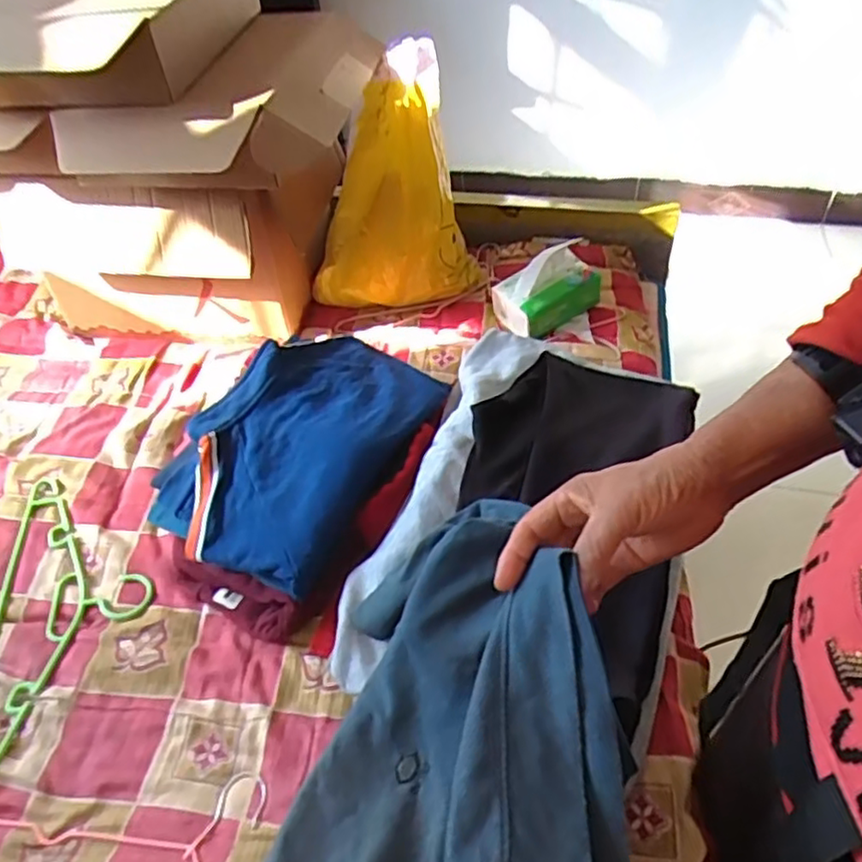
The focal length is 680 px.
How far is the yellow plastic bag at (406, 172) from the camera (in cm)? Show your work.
Endpoints: (397, 43), (449, 298)
Physical size ≈ 39.4 cm
Size in pixels = √((449 − 397)² + (298 − 43)²) = 260 px
Distance = focal length × physical size / size in pixels = 680 × 39.4 / 260 = 103.0 cm
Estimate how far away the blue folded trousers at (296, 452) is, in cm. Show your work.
Endpoints: (357, 340), (197, 564)
Physical size ≈ 32.8 cm
Size in pixels = √((357 − 197)² + (564 − 340)²) = 275 px
Distance = focal length × physical size / size in pixels = 680 × 32.8 / 275 = 81.1 cm
